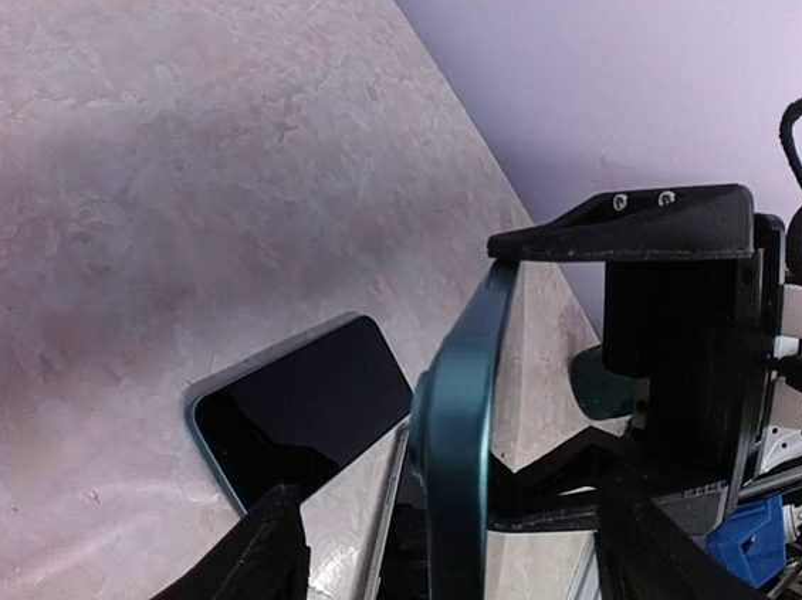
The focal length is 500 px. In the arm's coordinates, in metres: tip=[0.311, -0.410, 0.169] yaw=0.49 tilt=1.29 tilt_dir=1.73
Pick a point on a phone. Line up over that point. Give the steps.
Phone: at (293, 421)
Spot straight below the gripper: (182, 534)
Gap right in the picture ≈ 0.045 m
Gap up in the picture ≈ 0.069 m
Picture right, in the arm's axes = (cos(yaw), sin(yaw)) = (cos(0.49), sin(0.49)) = (0.882, 0.471)
Picture up, in the arm's axes = (-sin(yaw), cos(yaw)) = (-0.471, 0.882)
Move = gap right × picture right + gap up × picture up = 0.045 × (0.882, 0.471) + 0.069 × (-0.471, 0.882) = (0.007, 0.082) m
Goal = tip + move = (0.311, -0.410) + (0.007, 0.082) = (0.318, -0.328) m
Length of the move = √(0.007² + 0.082²) = 0.082 m
Lined up already (within 0.02 m)? 0.082 ≥ 0.02, so no
